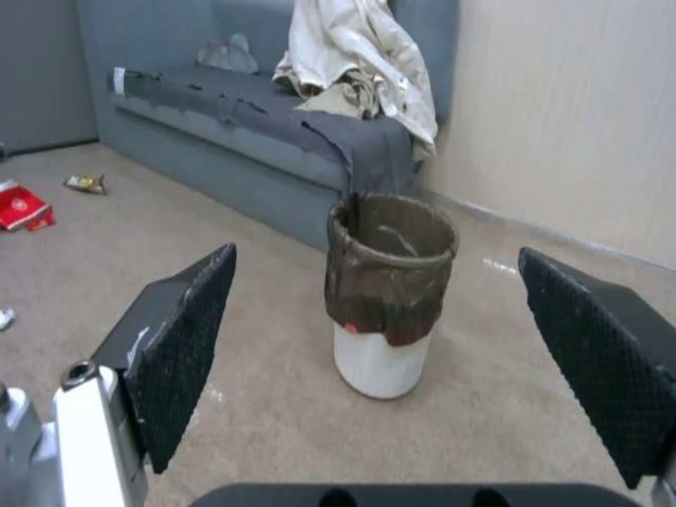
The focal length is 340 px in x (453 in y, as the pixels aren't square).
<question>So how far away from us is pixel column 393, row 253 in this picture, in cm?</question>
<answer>Roughly 75.8cm from the viewpoint.</answer>
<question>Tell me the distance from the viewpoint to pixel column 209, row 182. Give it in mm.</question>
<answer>Maybe 1273mm.</answer>
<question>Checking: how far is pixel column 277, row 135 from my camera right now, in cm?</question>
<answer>Estimated at 103.5cm.</answer>
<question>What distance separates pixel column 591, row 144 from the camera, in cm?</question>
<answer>Pixel column 591, row 144 sits about 124.7cm away.</answer>
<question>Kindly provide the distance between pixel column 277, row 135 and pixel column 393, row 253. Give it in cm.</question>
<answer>It's about 48.9cm.</answer>
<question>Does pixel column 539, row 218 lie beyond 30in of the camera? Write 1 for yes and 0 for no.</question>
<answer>1</answer>
